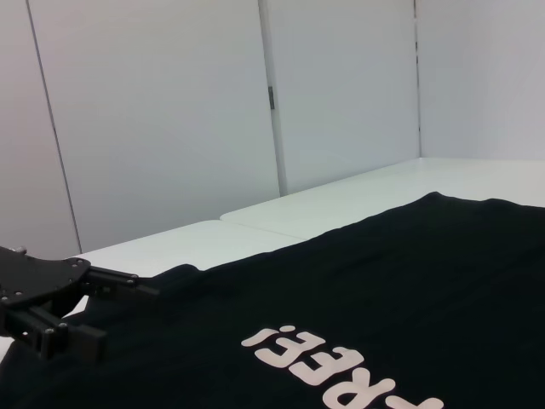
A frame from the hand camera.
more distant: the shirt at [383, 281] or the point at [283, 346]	the shirt at [383, 281]
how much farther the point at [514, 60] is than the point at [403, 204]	167 mm
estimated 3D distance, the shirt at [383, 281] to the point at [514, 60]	702 mm
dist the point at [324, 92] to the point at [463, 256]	579 mm
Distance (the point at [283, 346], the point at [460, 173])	739 mm
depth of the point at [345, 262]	608 mm
